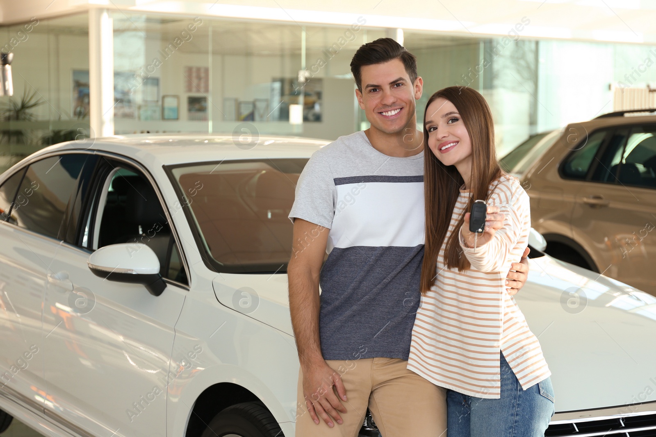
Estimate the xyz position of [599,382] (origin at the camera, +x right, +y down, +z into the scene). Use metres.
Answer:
(0.88, 0.53, 2.26)

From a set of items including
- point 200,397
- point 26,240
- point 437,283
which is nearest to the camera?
point 437,283

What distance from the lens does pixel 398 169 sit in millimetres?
2180

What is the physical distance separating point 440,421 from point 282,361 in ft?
1.84

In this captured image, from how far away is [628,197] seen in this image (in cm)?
549

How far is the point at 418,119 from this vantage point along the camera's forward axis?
13.2m

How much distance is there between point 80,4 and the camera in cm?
1009

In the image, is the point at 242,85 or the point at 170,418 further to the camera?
the point at 242,85

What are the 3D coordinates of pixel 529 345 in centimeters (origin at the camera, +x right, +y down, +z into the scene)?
(57, 36, 196)

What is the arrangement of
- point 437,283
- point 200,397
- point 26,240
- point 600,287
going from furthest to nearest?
point 26,240, point 600,287, point 200,397, point 437,283

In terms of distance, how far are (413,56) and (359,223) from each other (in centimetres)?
63

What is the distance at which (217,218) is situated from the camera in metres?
3.06

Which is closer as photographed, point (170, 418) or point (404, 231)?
point (404, 231)

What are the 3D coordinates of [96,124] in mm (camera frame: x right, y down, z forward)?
(-3426, -1397, 10312)

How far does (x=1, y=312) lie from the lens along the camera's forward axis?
3.65 metres

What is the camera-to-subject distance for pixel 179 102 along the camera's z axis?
10.9 meters

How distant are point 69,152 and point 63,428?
1.40 meters

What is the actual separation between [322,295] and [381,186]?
0.39 m

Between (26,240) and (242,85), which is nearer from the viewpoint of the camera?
(26,240)

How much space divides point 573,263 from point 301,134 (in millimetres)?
6779

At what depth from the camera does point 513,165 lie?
24.6 feet

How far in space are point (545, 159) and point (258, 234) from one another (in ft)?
12.2

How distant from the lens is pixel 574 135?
602 centimetres
